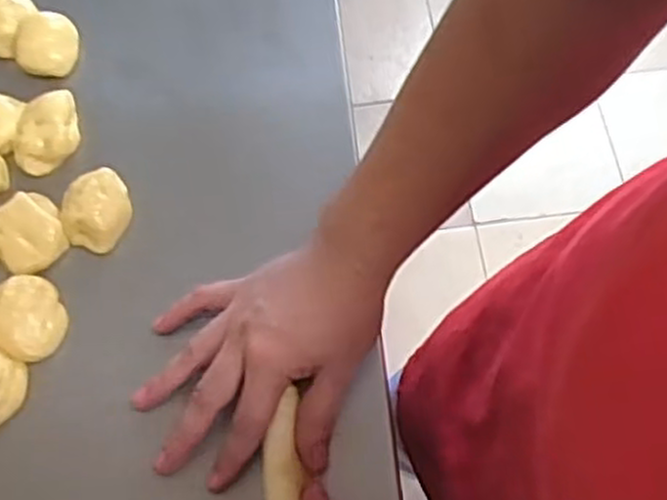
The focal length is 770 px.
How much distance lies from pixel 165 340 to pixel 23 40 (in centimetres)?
26.5

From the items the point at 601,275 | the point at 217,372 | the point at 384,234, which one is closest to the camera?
the point at 601,275

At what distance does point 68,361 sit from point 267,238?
0.514 ft

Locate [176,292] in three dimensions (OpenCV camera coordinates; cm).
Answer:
(-10.8, 2.9, 52.7)

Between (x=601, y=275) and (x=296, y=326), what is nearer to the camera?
(x=601, y=275)

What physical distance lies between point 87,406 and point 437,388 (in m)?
0.264

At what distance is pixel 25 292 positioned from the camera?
1.671 feet

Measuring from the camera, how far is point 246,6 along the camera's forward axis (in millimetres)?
643

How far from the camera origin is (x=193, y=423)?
0.475 metres

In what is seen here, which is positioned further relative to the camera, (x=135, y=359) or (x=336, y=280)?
(x=135, y=359)

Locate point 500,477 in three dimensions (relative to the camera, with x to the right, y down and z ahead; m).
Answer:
(0.098, 0.133, 0.452)

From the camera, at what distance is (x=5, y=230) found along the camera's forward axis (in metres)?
0.535

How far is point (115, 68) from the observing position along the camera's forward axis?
2.017 feet

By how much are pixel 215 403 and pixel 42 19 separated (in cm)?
34.2

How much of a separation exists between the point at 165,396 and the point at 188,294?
68 mm

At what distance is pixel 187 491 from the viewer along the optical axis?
480 millimetres

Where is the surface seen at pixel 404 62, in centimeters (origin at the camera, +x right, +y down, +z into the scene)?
(16.3, -42.7, 174.7)

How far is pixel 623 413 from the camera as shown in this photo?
311 millimetres

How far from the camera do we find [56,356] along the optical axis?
515 mm

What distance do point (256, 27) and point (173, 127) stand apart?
117 mm

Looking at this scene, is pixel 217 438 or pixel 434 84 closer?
pixel 434 84

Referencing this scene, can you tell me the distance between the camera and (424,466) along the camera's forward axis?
67.9 centimetres

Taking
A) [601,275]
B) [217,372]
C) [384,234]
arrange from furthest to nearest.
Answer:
[217,372] > [384,234] > [601,275]
